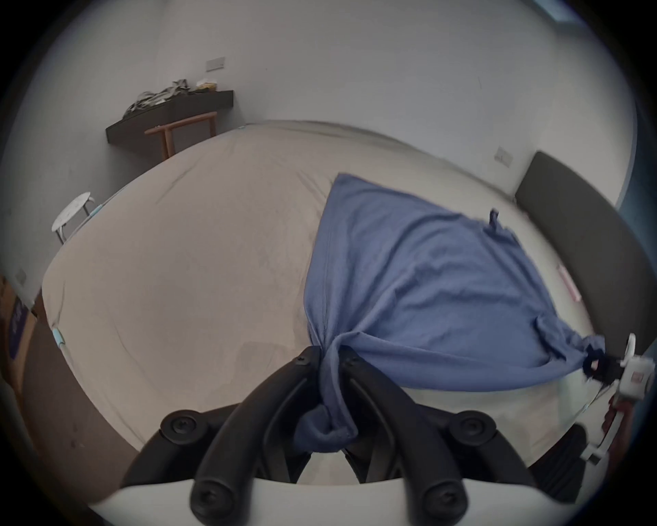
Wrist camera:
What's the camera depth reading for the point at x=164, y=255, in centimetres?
22.7

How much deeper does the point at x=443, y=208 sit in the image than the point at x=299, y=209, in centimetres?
12.2

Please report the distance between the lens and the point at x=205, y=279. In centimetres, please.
21.7

